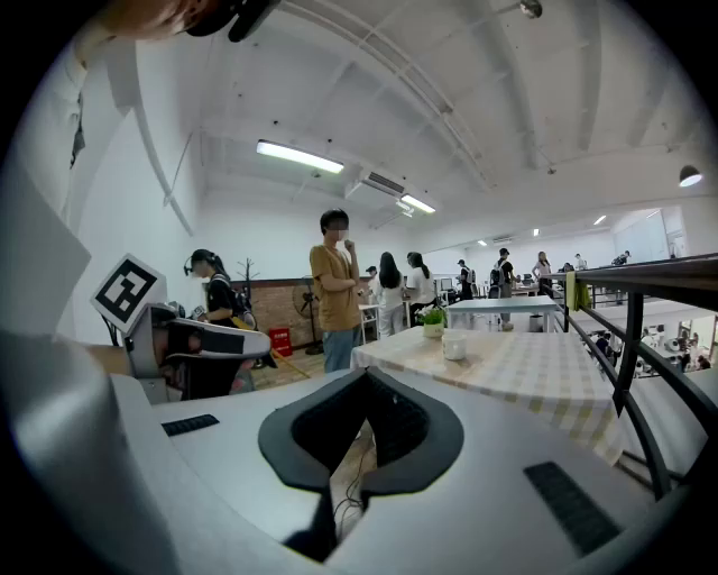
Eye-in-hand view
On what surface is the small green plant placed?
The plant is on a table covered with a checkered tablecloth.
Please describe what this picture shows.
A wide-angle view from a gripper shows a large white-walled room where several people stand among tables, with a person in a mustard-coloured shirt near a table covered by a checkered cloth and a dark railing on the right.
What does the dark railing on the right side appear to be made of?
It appears to be made of metal.
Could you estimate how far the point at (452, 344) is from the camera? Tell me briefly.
The depth is 1.8ft.
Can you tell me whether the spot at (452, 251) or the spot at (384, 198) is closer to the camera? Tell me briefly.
Should be the spot at (384, 198).
